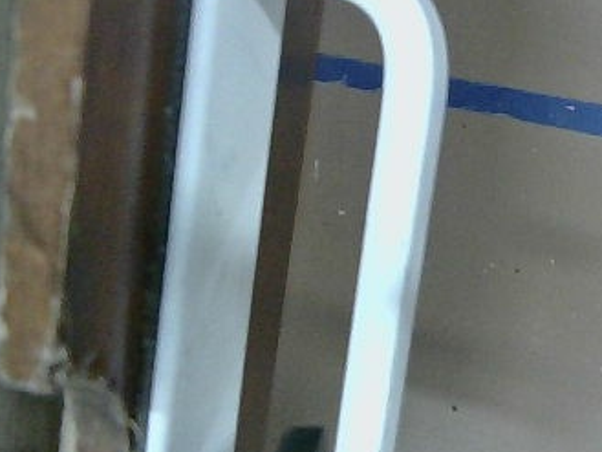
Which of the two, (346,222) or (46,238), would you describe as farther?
(346,222)

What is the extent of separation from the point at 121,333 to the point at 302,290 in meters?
0.160

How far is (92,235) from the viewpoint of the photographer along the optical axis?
0.143 m

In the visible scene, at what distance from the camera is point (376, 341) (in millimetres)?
148

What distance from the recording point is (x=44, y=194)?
5.46 inches

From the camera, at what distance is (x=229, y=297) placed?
6.74 inches

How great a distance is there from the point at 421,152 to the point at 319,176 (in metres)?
0.160

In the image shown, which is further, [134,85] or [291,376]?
[291,376]

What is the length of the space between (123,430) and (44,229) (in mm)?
41

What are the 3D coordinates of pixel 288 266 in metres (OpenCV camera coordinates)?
(-0.004, 0.014, 0.313)

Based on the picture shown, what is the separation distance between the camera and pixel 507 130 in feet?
0.878

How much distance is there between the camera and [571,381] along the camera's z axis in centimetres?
27.2

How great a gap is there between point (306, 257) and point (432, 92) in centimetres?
17.2

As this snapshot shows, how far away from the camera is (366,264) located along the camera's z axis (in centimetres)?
14.8

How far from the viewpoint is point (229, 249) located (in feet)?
0.553

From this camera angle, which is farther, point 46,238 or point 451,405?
point 451,405

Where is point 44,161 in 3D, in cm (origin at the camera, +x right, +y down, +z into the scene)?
(-3.9, -1.0, 13.8)

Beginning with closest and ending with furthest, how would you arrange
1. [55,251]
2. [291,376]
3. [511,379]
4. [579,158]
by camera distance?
[55,251]
[579,158]
[511,379]
[291,376]

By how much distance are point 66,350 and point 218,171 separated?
0.041 m

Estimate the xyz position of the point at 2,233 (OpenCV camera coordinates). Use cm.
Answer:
(-4.7, 0.1, 14.3)

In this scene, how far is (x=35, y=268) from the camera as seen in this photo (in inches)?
5.55

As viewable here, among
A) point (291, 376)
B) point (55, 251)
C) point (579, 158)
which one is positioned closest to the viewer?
point (55, 251)
